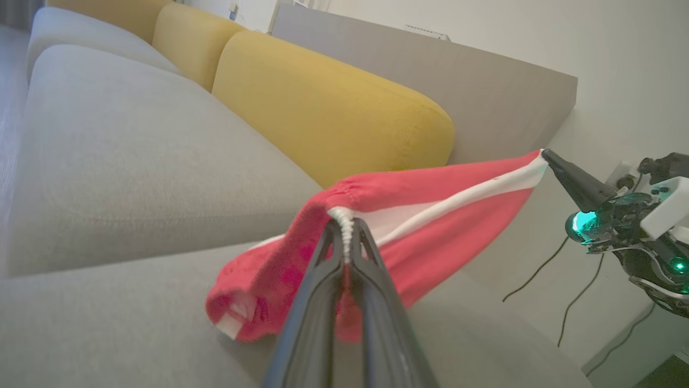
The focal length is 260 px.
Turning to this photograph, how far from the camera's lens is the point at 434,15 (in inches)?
45.93

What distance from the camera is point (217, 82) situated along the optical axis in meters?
1.26

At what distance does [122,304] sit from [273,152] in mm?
627

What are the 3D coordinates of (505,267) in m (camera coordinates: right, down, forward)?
(0.616, 0.239, 0.996)

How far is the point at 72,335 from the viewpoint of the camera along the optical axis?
0.16m

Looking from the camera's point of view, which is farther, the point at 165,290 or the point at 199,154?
the point at 199,154

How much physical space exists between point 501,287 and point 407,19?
127.3cm

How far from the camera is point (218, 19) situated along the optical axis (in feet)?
4.44

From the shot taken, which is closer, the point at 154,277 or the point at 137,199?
the point at 154,277

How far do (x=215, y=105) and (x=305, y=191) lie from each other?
59.8 cm

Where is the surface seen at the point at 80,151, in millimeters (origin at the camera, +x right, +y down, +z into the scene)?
(-401, -82, 382)

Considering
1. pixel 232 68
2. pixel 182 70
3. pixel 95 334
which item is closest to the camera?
pixel 95 334

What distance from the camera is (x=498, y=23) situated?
1.01 meters

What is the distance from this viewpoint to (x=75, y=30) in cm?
105.3

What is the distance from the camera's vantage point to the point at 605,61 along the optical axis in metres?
0.81

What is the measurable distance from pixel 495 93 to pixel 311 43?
930mm

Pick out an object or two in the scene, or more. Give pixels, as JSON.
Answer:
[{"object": "red garment", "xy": [431, 215]}]

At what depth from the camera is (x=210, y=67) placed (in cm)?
129.4
